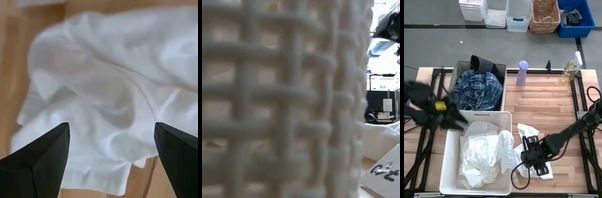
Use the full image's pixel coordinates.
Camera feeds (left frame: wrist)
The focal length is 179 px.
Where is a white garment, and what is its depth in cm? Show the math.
Pixel: (127, 94)
Endpoints: (134, 11), (143, 166)
Span in pixels = √((143 − 134)² + (166 − 11)²) = 155 px
Real span ≈ 16.3 cm
Distance = focal length × real span / span in pixels = 179 × 16.3 / 155 = 18.8 cm
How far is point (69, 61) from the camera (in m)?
0.187
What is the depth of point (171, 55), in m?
0.179
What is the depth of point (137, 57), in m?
0.182
